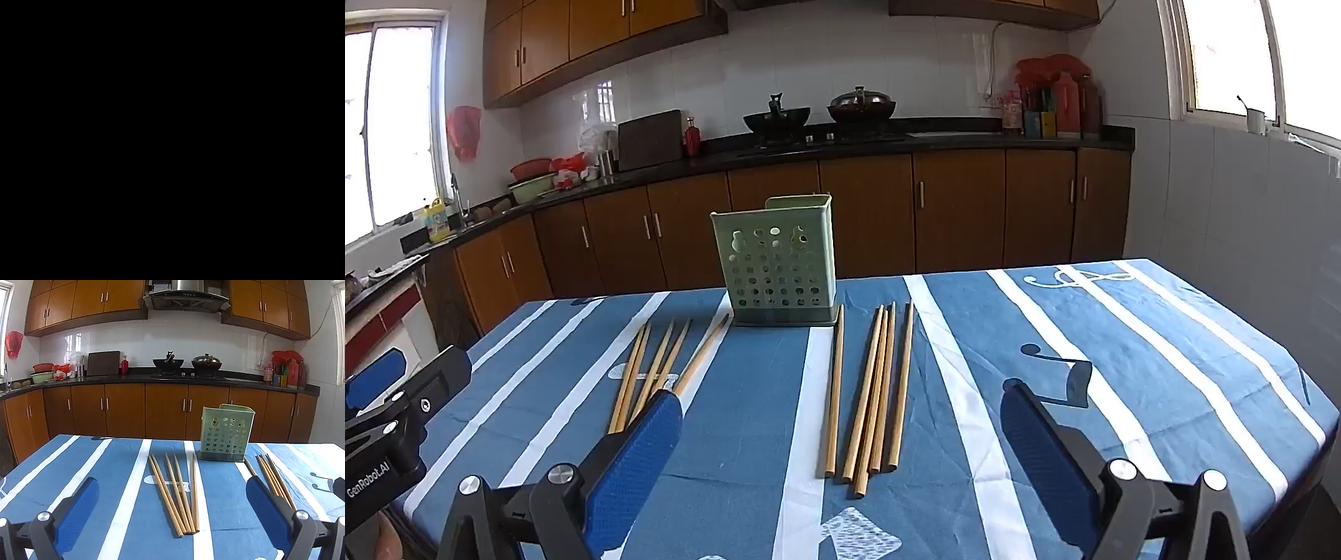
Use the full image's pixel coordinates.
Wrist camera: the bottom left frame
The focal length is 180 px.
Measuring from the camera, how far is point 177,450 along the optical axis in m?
0.50

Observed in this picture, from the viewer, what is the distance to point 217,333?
1.86 metres

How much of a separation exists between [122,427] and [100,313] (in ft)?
3.96

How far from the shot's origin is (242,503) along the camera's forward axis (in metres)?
0.29

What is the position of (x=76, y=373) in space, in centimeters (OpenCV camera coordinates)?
(-118.8, -58.3, 189.9)

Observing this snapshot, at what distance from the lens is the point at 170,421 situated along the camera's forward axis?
62.29 inches

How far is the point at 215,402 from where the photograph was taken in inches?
60.39

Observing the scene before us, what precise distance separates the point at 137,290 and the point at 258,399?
5.265ft

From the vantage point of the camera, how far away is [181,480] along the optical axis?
0.35 m

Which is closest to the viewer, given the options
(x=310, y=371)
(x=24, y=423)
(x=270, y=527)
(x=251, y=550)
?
(x=270, y=527)

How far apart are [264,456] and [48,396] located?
1.90m

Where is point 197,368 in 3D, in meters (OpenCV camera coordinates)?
(0.246, -0.520, 1.692)

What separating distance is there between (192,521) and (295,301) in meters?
2.44

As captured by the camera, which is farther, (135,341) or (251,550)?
(135,341)

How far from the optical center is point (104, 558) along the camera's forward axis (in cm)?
17.0

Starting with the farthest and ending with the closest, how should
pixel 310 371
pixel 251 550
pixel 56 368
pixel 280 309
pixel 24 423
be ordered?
pixel 56 368 → pixel 310 371 → pixel 280 309 → pixel 24 423 → pixel 251 550

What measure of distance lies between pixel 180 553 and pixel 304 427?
2.05m

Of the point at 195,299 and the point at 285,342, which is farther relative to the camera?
the point at 285,342

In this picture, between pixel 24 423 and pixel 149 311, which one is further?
pixel 149 311

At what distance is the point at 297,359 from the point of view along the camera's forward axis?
5.411 ft

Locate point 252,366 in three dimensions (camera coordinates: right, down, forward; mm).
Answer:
(992, -668, 1962)

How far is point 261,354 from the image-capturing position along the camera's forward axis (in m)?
1.92

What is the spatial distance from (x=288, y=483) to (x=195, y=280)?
6.378ft
